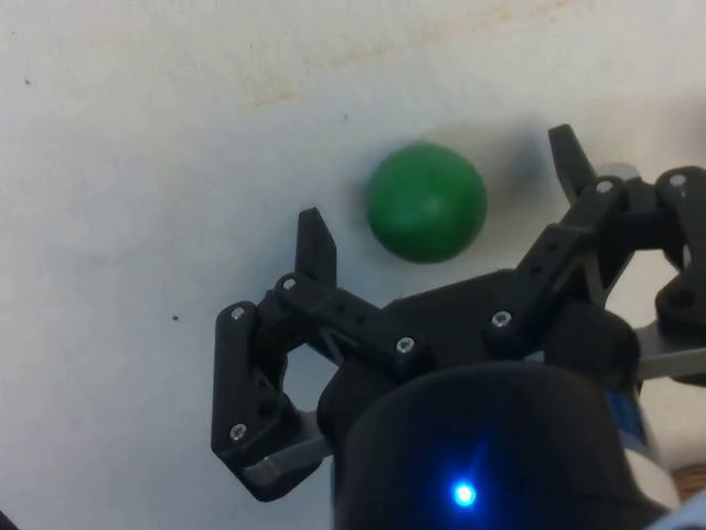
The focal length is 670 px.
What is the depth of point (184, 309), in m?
0.30
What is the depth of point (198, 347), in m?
0.32
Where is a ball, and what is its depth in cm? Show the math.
Position in the image: (427, 201)
Opposite edges: (374, 171), (477, 235)
Size in pixels = √((477 - 374)² + (235 - 171)²) = 121 px
Real size ≈ 4.3 cm
Depth = focal length × real size / size in pixels = 670 × 4.3 / 121 = 23.8 cm
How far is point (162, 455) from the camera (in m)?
0.36
